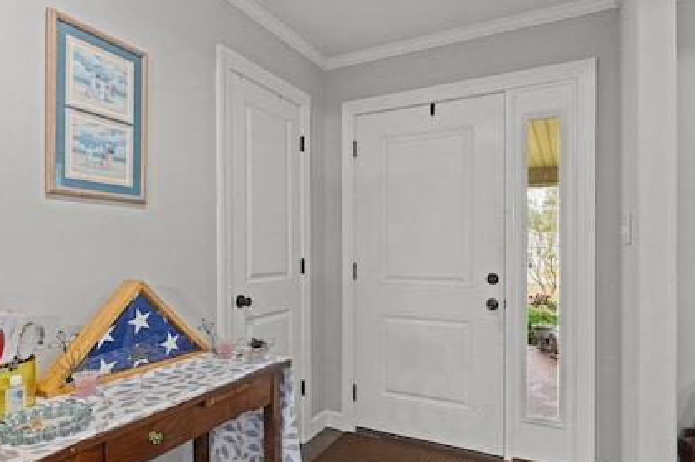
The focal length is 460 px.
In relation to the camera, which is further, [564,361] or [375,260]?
[375,260]

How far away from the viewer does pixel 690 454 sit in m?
1.95

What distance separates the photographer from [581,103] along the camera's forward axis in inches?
96.9

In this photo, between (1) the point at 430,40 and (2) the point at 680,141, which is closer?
(2) the point at 680,141

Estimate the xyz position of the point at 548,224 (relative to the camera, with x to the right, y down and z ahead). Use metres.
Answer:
(1.13, -0.03, 2.57)

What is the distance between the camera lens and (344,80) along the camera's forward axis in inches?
125

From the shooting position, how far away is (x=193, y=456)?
6.48 ft

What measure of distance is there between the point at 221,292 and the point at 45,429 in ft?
3.73

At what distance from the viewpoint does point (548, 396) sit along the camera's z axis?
2547 millimetres

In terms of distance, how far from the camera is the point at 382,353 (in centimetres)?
299

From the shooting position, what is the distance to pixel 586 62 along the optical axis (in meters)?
2.47

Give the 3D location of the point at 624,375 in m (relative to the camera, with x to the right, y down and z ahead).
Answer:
(1.28, 0.67, 2.07)

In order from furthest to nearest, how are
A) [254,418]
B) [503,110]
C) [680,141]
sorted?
[503,110], [680,141], [254,418]

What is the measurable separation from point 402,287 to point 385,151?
89 centimetres

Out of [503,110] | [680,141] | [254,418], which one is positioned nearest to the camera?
[254,418]

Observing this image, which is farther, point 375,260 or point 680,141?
point 375,260

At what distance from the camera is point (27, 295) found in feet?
4.73

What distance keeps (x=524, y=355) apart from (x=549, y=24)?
186 cm

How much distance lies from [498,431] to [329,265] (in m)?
1.48

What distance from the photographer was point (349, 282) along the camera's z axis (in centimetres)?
309

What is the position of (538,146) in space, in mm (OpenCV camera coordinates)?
(1081, -472, 2614)

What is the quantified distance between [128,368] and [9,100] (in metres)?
0.95

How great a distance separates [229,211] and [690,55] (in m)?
2.36
